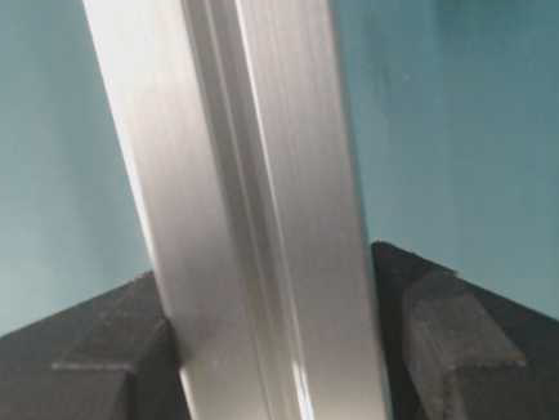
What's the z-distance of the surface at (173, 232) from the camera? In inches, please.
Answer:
5 inches
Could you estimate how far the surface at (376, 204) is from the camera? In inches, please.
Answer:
14 inches
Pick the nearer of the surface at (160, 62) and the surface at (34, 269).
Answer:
The surface at (160, 62)
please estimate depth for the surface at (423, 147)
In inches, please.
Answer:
14 inches
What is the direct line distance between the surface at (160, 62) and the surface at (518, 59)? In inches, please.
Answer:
10 inches
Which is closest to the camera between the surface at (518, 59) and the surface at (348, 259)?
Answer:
The surface at (348, 259)
